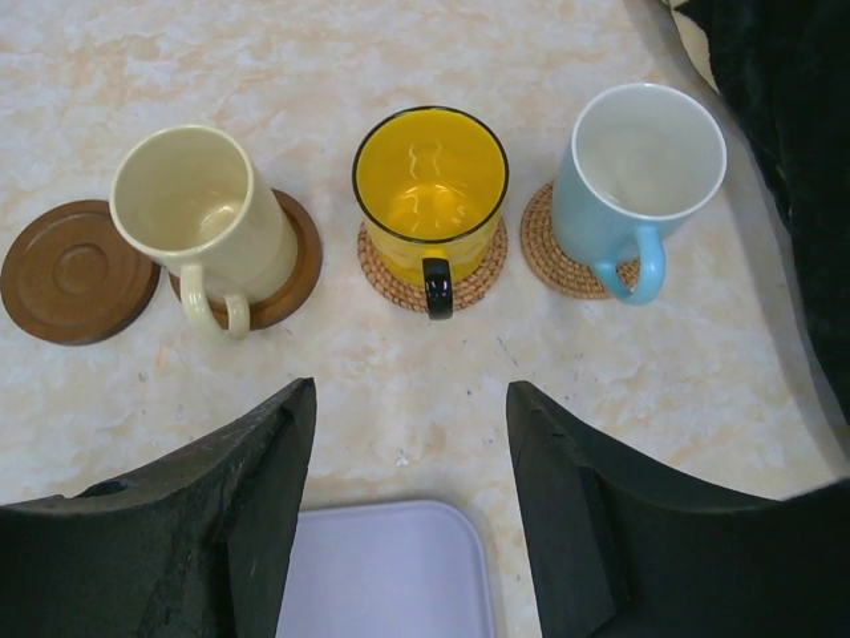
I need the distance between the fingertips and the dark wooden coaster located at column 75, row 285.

33.5 cm.

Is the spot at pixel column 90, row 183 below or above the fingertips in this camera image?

Above.

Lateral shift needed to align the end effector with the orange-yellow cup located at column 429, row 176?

Right: 0.8 cm.

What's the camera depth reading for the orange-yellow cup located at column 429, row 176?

36.1 cm.

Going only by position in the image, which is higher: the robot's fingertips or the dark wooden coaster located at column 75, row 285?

The dark wooden coaster located at column 75, row 285.

